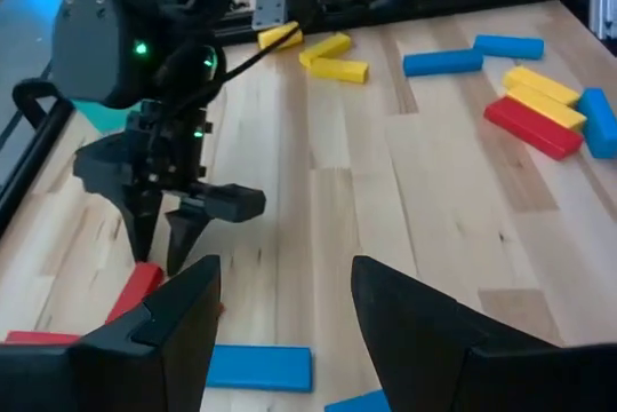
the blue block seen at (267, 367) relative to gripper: Left: 0.1 centimeters / down: 15.0 centimeters / forward: 12.2 centimeters.
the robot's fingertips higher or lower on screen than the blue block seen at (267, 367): Higher.
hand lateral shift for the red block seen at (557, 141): Right: 28.6 centimeters.
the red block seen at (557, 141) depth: 36.0 centimeters.
